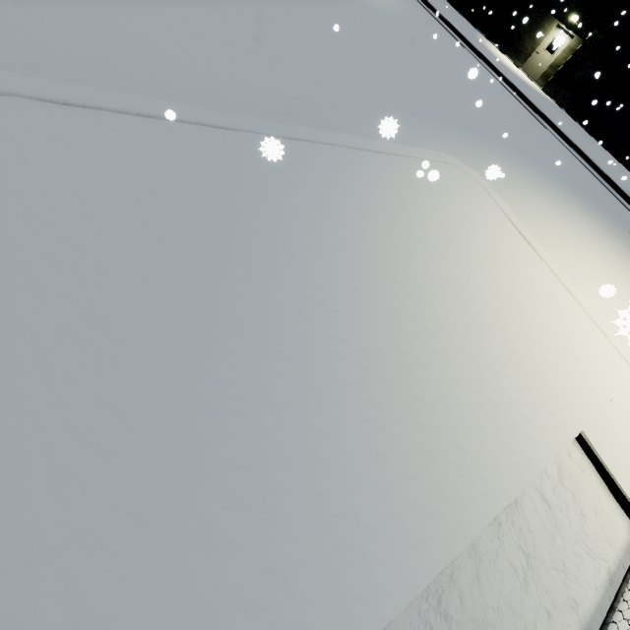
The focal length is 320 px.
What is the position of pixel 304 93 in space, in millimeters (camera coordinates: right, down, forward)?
(-200, -4286, 6082)

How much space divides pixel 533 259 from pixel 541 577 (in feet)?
16.3

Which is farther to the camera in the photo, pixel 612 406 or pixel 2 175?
pixel 612 406

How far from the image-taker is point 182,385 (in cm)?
223

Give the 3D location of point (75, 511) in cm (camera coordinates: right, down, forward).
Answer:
(-129, 105, 169)

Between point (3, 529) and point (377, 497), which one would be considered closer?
point (3, 529)

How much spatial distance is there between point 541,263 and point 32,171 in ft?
24.2

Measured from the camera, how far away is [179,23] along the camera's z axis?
5484 millimetres

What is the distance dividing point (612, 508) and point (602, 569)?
31.1 inches

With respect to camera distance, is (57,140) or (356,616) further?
(57,140)

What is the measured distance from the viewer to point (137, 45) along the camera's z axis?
15.1 feet

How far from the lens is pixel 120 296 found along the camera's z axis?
2369 mm

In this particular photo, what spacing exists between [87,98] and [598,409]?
23.2ft

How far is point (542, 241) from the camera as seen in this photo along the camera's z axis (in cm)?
723

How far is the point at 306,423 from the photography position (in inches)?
97.0

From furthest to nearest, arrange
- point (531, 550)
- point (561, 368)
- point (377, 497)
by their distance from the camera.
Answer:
point (561, 368) → point (531, 550) → point (377, 497)

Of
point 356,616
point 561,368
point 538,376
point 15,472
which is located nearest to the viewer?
point 15,472

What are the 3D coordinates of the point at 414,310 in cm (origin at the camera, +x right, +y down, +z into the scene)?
(117, -5, 369)

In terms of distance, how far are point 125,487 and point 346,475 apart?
57.5 inches

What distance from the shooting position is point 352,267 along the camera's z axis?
3641 mm

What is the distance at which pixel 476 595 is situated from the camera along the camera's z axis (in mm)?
2451

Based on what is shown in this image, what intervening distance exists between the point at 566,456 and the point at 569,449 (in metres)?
0.14

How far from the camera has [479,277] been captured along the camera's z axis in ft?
15.4
